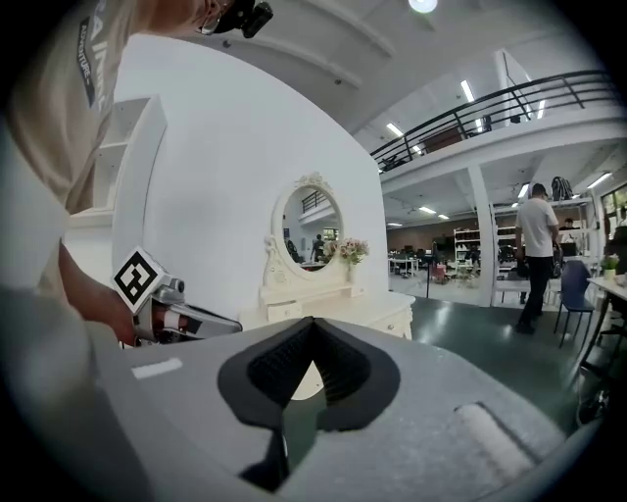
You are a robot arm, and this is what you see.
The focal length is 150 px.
- distance camera the point at (439, 313)
I need it in mm.
- 1843 mm or so.
- How far from the camera would you say the point at (197, 136) is (mm)?
- Looks like 619 mm.
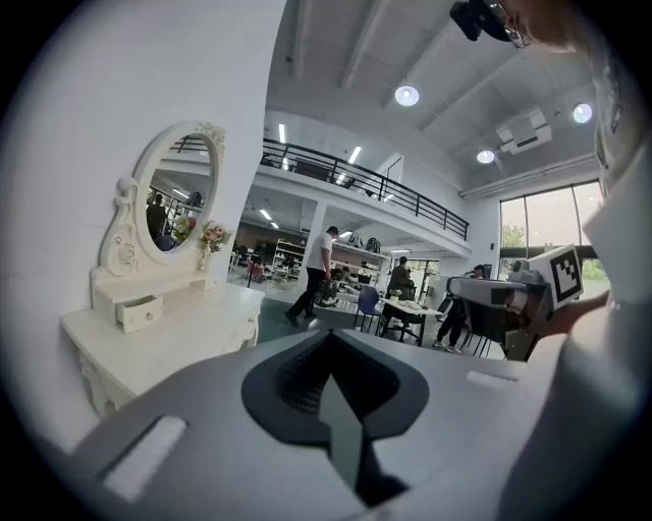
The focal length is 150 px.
- distance camera the point at (278, 216)
I need it in mm.
- 5017 mm or so.
- How far from the camera would you say the point at (276, 191) is (mm)?
- Looks like 3241 mm.
